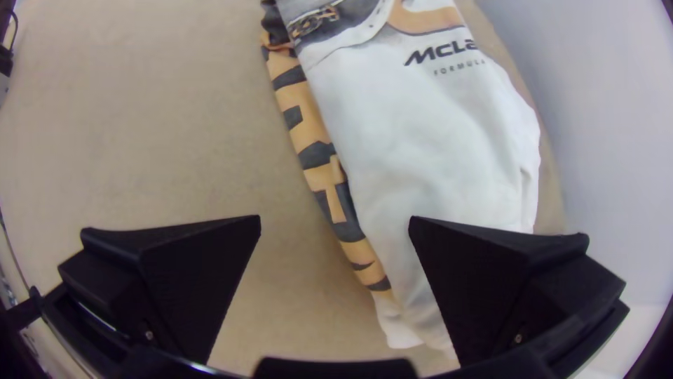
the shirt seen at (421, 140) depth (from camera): 135 mm.
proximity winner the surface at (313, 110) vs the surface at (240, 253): The surface at (240, 253).
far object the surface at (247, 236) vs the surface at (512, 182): The surface at (512, 182).
